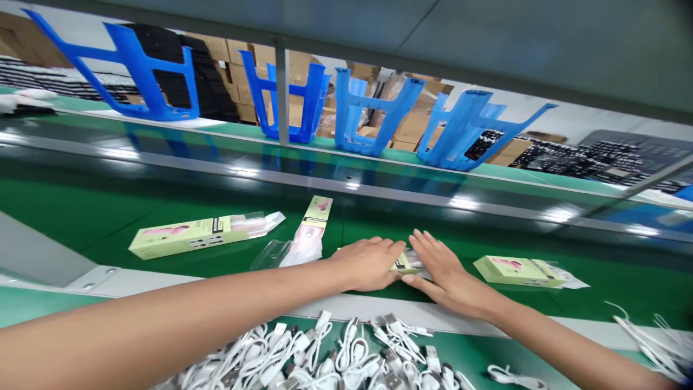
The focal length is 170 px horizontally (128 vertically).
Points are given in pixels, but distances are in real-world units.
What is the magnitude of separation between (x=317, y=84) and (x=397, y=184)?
0.81 m

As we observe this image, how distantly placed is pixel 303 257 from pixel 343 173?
843 millimetres

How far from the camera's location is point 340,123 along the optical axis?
2.890 ft

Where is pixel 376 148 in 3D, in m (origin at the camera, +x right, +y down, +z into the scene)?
(0.195, -0.342, 0.938)

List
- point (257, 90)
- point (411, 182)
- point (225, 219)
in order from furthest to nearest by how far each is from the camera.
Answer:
point (411, 182), point (257, 90), point (225, 219)

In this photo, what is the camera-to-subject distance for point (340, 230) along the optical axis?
0.40m

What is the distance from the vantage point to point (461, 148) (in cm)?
106.1

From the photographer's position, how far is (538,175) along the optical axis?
116.9 cm

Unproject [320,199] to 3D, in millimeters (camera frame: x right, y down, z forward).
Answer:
(-53, 15, 423)

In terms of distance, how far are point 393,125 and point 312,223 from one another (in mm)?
773

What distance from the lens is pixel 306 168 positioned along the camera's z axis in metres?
1.02

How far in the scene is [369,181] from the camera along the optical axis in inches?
43.47

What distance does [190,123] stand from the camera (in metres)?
0.94

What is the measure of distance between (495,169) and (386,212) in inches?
31.51

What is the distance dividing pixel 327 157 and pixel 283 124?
0.30 metres

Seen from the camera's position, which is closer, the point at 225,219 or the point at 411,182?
the point at 225,219

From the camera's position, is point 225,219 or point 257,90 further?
point 257,90

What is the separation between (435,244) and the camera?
12.57 inches

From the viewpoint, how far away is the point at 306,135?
949mm

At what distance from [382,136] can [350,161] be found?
0.792ft

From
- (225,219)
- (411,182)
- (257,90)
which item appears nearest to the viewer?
(225,219)

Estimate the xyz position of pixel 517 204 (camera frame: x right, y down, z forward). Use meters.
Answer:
(1.203, 0.083, 1.157)
